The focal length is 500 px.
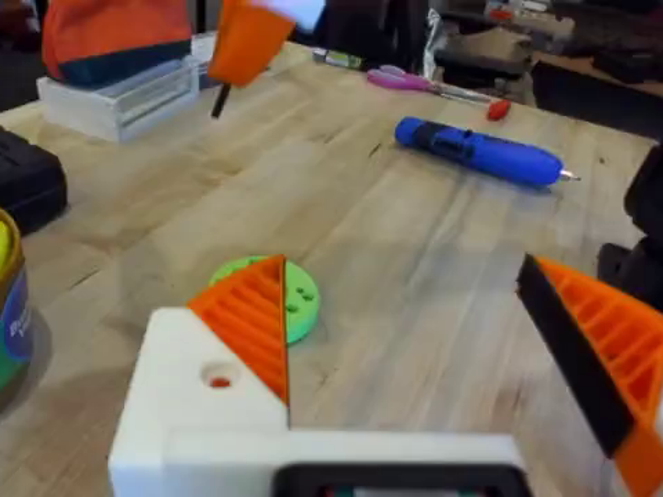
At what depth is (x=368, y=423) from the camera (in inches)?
13.13

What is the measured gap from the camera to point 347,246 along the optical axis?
1.599 ft

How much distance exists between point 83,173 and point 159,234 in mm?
139

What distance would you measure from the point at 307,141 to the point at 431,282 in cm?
28.8

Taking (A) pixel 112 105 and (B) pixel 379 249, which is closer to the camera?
(B) pixel 379 249

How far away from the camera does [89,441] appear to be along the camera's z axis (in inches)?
11.35

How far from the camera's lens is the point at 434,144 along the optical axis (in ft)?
2.164

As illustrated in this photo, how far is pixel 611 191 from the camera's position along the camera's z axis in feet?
2.193

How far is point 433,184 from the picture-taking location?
615mm

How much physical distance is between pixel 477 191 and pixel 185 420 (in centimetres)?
55.8

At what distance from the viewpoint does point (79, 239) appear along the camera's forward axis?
0.431 metres

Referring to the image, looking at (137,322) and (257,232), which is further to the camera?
(257,232)

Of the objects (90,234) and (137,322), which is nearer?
(137,322)

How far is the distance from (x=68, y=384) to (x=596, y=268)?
0.483 m

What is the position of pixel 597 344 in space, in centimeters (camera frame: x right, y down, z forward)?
(8.2, 3.0, 16.4)

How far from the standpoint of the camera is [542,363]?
1.321ft

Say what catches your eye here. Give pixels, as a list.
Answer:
- thin dark screw (218, 102)

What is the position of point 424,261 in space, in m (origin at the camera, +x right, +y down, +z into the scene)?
(0.087, 0.013, 0.486)
